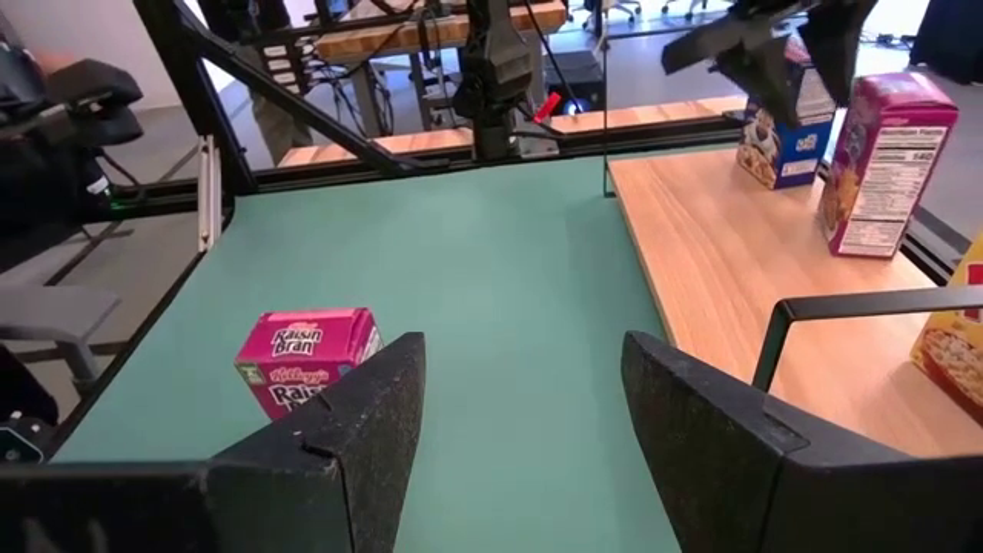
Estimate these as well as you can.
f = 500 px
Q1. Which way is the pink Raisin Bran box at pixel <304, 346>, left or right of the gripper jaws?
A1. left

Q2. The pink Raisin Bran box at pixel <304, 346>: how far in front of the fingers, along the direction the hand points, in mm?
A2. 157mm

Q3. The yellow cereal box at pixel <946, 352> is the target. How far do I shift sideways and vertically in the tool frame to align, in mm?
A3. right: 251mm / down: 87mm

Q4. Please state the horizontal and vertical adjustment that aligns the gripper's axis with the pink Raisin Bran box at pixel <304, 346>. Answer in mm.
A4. left: 118mm / down: 85mm

